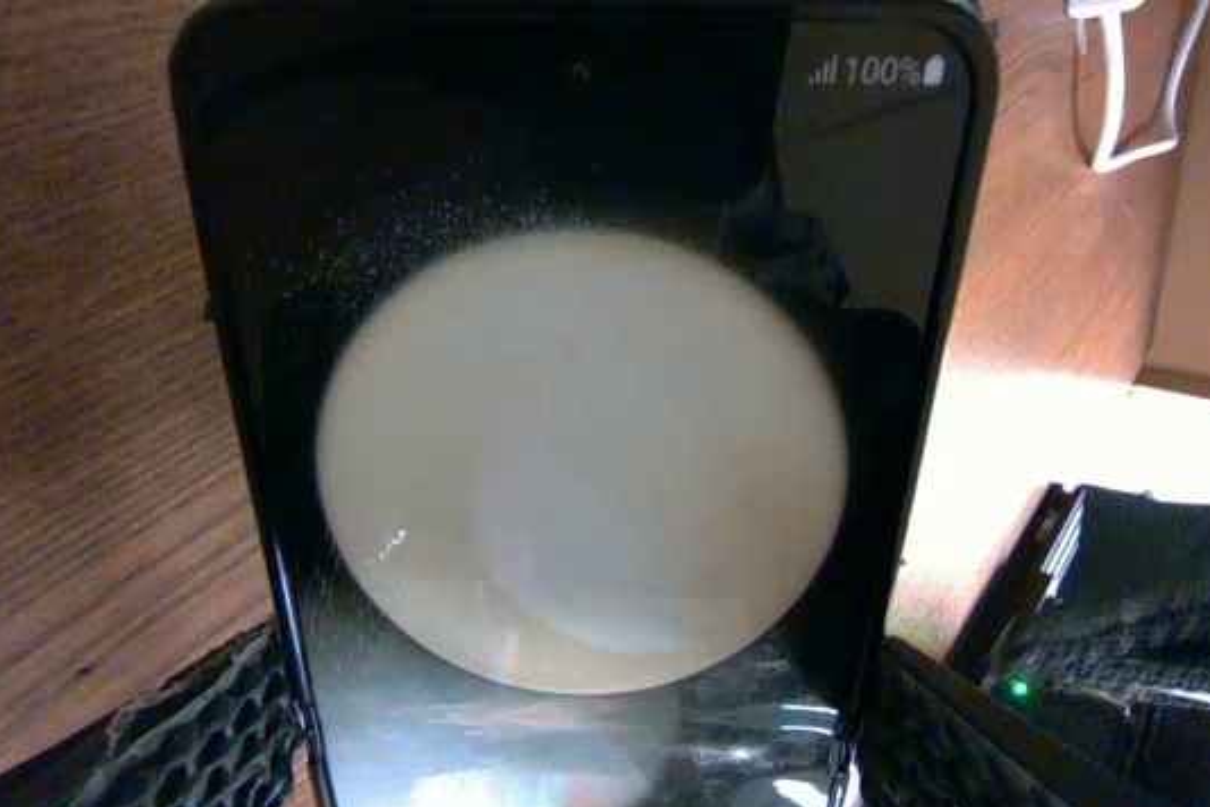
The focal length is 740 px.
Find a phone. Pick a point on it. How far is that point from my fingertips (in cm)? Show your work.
Where the fingertips would meet: at (584, 669), depth ≈ 9.5 cm
Phone: at (760, 132), depth ≈ 6.7 cm
Ahead = object depth − fingertip depth = 6.7 − 9.5 = -2.8 cm
Right of the fingertips ≈ 1.6 cm
Down from the fingertips ≈ -5.9 cm
Total distance = √(ahead² + right² + down²) = √((-2.8)² + 1.6² + (-5.9)²) = 6.7 cm
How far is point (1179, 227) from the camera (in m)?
0.693
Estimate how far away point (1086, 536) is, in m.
0.525
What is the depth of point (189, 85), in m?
0.066
